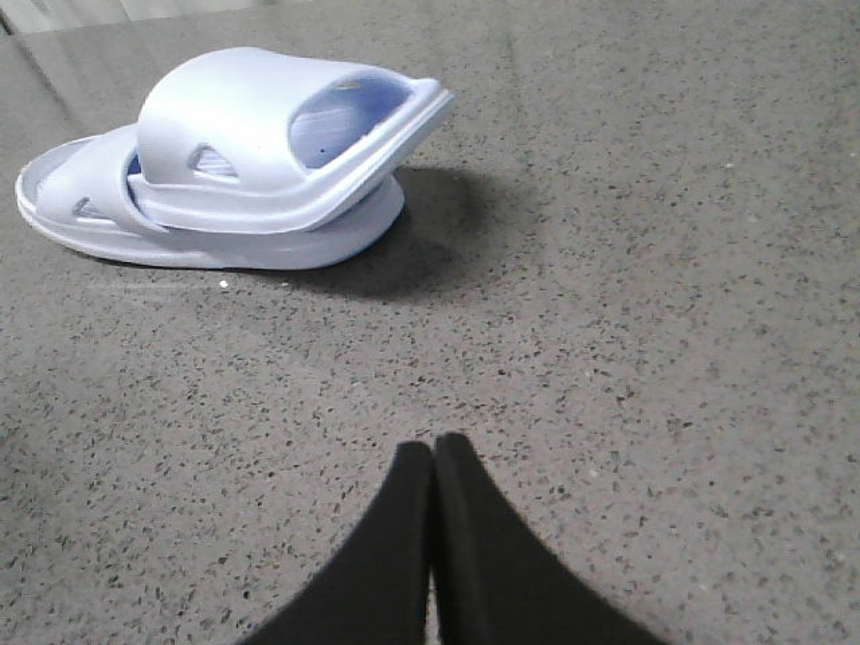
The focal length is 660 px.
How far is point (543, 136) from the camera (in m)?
0.362
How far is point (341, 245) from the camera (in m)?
0.305
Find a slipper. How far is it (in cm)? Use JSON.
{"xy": [258, 157], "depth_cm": 25.4}
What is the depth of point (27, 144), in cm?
55.0
